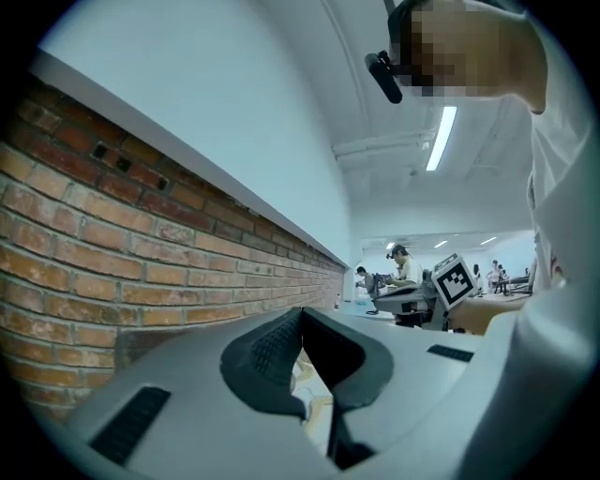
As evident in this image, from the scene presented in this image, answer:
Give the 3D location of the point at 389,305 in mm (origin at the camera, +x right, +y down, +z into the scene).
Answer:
(179, 132, 238)

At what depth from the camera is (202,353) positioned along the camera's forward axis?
0.046m

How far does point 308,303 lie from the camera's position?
112.9 centimetres

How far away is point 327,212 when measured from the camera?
3.992 feet

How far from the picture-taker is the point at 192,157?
0.263 metres

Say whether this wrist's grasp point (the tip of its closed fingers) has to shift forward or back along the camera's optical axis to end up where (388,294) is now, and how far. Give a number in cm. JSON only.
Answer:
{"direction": "forward", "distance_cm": 16.3}

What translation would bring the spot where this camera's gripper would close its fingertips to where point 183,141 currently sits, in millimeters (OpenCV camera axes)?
(-254, -262, 104)

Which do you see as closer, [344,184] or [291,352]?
[291,352]

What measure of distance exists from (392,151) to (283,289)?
208.3cm

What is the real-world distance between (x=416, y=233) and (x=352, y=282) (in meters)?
1.687

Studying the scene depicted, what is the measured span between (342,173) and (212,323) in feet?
8.885

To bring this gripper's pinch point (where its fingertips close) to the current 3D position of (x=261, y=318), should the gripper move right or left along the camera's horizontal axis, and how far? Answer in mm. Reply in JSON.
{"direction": "left", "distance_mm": 35}

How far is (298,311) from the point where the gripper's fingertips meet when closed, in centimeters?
1.2

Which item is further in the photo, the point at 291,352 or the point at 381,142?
the point at 381,142

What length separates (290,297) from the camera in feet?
2.825

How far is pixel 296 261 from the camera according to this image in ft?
3.141

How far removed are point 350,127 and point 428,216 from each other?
241.4 cm

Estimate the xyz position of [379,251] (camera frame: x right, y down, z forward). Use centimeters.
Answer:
(275.7, 44.4, 448.5)

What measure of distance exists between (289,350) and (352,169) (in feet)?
9.095

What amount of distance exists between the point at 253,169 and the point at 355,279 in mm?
3023

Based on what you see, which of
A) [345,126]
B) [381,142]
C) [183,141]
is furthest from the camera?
[345,126]

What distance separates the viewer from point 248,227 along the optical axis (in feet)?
1.904

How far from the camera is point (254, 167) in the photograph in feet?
1.380

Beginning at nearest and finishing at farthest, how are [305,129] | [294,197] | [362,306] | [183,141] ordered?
1. [183,141]
2. [294,197]
3. [305,129]
4. [362,306]

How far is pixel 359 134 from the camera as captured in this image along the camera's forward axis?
166.7 centimetres

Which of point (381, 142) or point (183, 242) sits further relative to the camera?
point (381, 142)

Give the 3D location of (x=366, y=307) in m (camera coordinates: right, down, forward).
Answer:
(0.987, 1.022, 1.853)
